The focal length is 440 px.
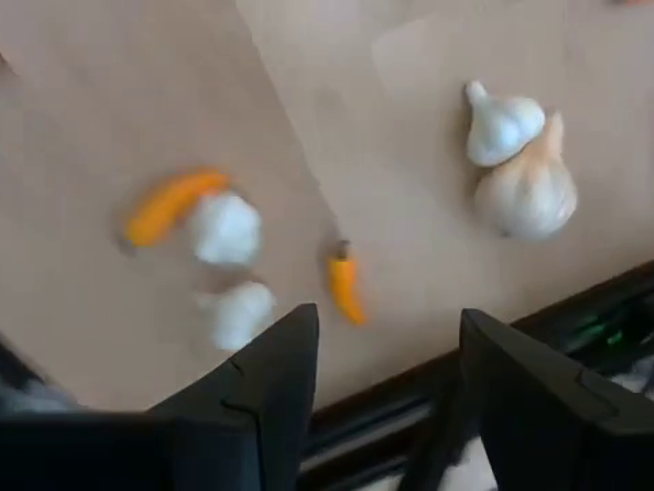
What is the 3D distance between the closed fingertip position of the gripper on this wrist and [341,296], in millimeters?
143

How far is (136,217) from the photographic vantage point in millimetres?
211

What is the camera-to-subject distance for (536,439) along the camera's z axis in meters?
0.070

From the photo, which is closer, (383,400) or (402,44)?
(402,44)

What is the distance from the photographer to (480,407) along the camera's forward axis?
0.091 metres

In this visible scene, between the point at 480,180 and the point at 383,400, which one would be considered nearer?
the point at 480,180

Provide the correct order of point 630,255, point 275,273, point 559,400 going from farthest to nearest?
point 630,255 > point 275,273 > point 559,400

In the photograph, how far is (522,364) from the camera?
74 millimetres

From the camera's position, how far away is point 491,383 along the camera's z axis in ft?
0.281

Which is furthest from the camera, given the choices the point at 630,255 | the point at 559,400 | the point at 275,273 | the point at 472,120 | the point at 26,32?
the point at 630,255

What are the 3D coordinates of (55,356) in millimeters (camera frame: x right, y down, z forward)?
(-149, 61, 249)

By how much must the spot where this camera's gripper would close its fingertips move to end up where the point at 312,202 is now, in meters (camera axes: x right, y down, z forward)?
(-0.024, -0.041, 0.122)

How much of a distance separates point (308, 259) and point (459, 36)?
13.5 centimetres

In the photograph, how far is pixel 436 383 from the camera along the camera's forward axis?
0.930 feet

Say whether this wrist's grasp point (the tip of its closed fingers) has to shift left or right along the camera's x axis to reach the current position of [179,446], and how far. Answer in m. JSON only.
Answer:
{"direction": "left", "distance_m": 0.029}

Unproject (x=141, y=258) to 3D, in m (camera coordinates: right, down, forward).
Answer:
(-0.095, 0.007, 0.231)

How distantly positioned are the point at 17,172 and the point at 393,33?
0.180 metres

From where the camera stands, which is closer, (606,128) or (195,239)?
(195,239)

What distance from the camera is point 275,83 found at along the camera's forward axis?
0.202 metres

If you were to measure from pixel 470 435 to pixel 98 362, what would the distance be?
0.717 ft

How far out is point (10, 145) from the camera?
7.79 inches

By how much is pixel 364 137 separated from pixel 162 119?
94mm

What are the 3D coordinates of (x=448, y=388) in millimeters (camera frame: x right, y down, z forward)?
(78, 91, 277)

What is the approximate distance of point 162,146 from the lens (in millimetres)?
208

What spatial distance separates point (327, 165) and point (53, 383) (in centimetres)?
19.8

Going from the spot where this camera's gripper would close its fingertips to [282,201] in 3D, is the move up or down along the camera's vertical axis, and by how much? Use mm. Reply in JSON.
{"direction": "up", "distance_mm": 42}

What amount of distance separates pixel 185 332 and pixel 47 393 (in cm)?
8.6
